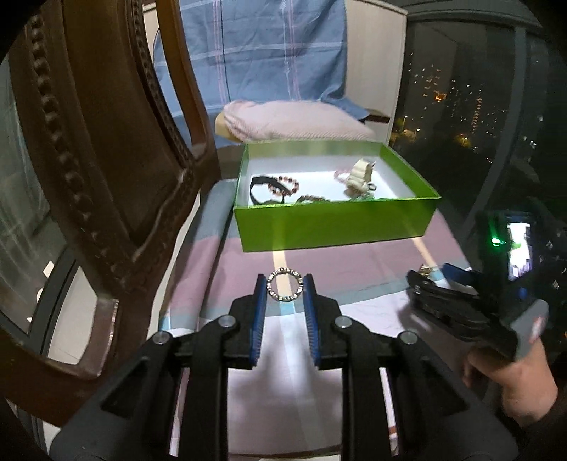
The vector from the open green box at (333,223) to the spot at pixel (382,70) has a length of 113.0 centimeters.
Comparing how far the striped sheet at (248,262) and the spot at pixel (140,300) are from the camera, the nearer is the spot at pixel (140,300).
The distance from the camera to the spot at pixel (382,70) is 86.1 centimeters.
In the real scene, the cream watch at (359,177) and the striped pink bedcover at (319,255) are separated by 15.1 centimeters, point to point.
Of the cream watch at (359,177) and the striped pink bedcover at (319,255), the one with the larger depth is the cream watch.
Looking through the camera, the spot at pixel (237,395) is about 14.6 centimeters away.
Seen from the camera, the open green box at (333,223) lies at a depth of 25.4 centimeters.
